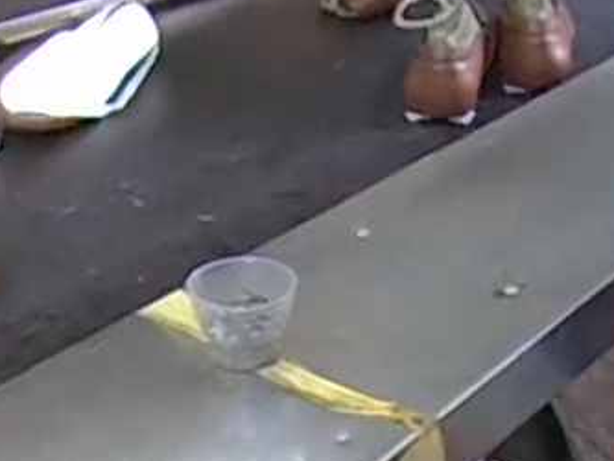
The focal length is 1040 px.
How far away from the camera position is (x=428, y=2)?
1.091 metres

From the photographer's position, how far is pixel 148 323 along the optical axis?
0.682 metres

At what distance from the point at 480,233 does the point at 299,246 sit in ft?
0.427

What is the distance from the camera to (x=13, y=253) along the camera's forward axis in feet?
2.777

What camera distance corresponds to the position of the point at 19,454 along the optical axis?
565 millimetres

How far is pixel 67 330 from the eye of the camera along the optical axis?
76.6 centimetres

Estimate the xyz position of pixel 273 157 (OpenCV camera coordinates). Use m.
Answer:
(-0.032, -0.070, 1.003)

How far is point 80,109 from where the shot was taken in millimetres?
1125

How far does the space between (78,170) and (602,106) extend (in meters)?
0.525

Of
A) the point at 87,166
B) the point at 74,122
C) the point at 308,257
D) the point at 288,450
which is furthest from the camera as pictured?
the point at 74,122

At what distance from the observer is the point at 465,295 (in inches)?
27.76

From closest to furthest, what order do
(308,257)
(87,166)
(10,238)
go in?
(308,257), (10,238), (87,166)

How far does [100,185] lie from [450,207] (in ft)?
1.160

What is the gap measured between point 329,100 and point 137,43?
22.9cm

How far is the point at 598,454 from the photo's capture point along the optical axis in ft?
4.787

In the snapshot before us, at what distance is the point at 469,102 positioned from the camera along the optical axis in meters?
1.068

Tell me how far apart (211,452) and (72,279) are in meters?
0.293

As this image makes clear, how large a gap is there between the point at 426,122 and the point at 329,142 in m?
0.103

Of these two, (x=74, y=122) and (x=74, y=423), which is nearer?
(x=74, y=423)

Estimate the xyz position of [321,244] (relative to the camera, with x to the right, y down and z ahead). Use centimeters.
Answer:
(1.1, 1.0, 75.4)

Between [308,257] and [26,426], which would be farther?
[308,257]

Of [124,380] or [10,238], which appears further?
[10,238]

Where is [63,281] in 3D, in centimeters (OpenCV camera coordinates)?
(-18.9, 3.9, 81.8)
